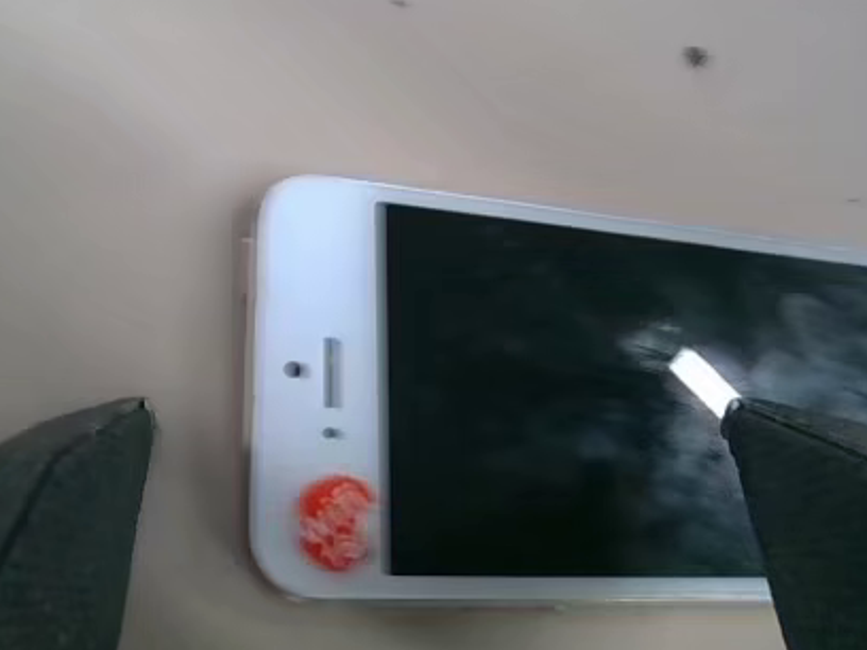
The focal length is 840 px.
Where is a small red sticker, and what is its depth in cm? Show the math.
Position in the image: (336, 506)
Endpoints: (336, 476), (336, 570)
Size in the image = 570 - 476 = 94 px
Real size ~ 1.1 cm
Distance = focal length * real size / size in the image = 840 * 1.1 / 94 = 9.8 cm
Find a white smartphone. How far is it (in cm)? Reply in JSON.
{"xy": [479, 432], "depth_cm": 11.2}
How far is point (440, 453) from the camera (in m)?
0.11
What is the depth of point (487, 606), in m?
0.11
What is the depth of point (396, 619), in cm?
10.7
